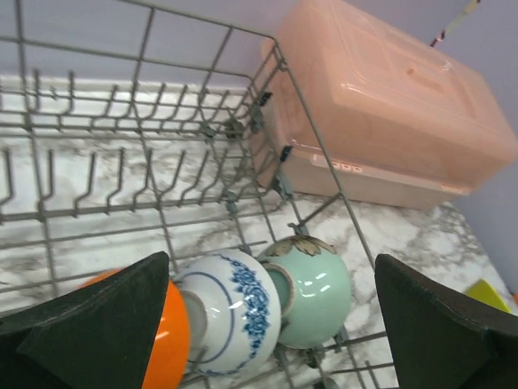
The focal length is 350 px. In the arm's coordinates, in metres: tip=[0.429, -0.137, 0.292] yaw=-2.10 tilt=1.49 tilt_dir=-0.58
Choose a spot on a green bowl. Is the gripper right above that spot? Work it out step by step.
Green bowl: at (308, 273)
Where the gripper would land: (184, 341)
Offset right in the picture ≈ 0.104 m
Offset up in the picture ≈ 0.075 m
Picture right, in the arm's axes = (cos(yaw), sin(yaw)) = (cos(-2.10), sin(-2.10)) = (-0.505, -0.863)
Picture up, in the arm's axes = (-sin(yaw), cos(yaw)) = (0.863, -0.505)
Move = offset right × picture right + offset up × picture up = 0.104 × (-0.505, -0.863) + 0.075 × (0.863, -0.505) = (0.012, -0.128) m
Goal = tip + move = (0.429, -0.137) + (0.012, -0.128) = (0.441, -0.265) m
Distance to move = √(0.012² + (-0.128)²) = 0.129 m
Lined up (within 0.02 m)? 0.129 ≥ 0.02, so no
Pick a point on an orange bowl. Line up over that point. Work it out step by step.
Orange bowl: at (170, 350)
Where the gripper would land: (184, 341)
Offset right in the picture ≈ -0.008 m
Offset up in the picture ≈ -0.007 m
Picture right, in the arm's axes = (cos(yaw), sin(yaw)) = (cos(-2.10), sin(-2.10)) = (-0.505, -0.863)
Picture up, in the arm's axes = (-sin(yaw), cos(yaw)) = (0.863, -0.505)
Move = offset right × picture right + offset up × picture up = -0.008 × (-0.505, -0.863) + (-0.007) × (0.863, -0.505) = (-0.002, 0.010) m
Goal = tip + move = (0.429, -0.137) + (-0.002, 0.010) = (0.427, -0.127) m
Distance to move = √((-0.002)² + 0.010²) = 0.010 m
Already lined up (within 0.02 m)? 0.010 < 0.02, so yes
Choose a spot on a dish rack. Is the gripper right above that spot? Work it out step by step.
Dish rack: at (121, 170)
Where the gripper would land: (184, 341)
Offset right in the picture ≈ -0.083 m
Offset up in the picture ≈ 0.204 m
Picture right, in the arm's axes = (cos(yaw), sin(yaw)) = (cos(-2.10), sin(-2.10)) = (-0.505, -0.863)
Picture up, in the arm's axes = (-sin(yaw), cos(yaw)) = (0.863, -0.505)
Move = offset right × picture right + offset up × picture up = -0.083 × (-0.505, -0.863) + 0.204 × (0.863, -0.505) = (0.218, -0.031) m
Goal = tip + move = (0.429, -0.137) + (0.218, -0.031) = (0.647, -0.168) m
Distance to move = √(0.218² + (-0.031)²) = 0.220 m
Lined up (within 0.02 m)? 0.220 ≥ 0.02, so no
